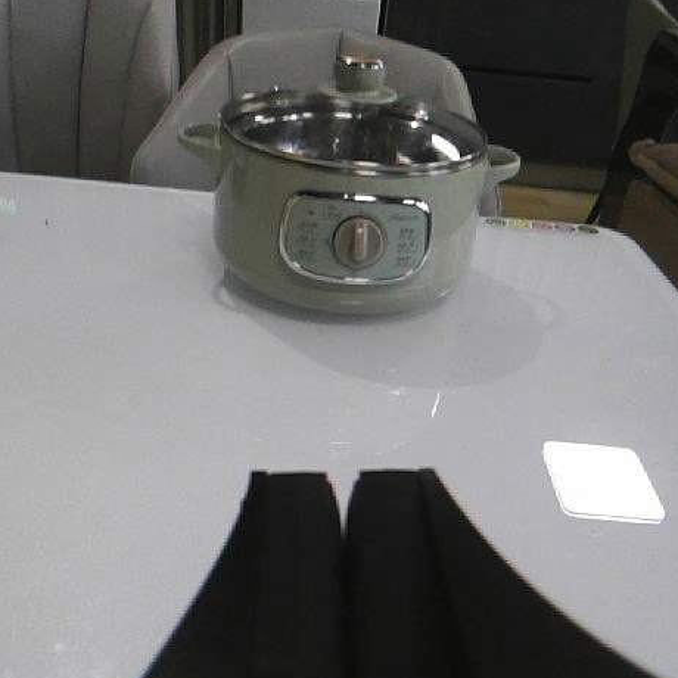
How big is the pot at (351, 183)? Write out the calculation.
True span ≈ 25.4 cm
Edges: (218, 248), (485, 138)
Apparent span = sqrt((485 - 218)^2 + (248 - 138)^2) = 289 px
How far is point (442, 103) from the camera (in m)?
0.959
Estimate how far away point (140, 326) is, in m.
0.594
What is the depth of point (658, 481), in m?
0.483
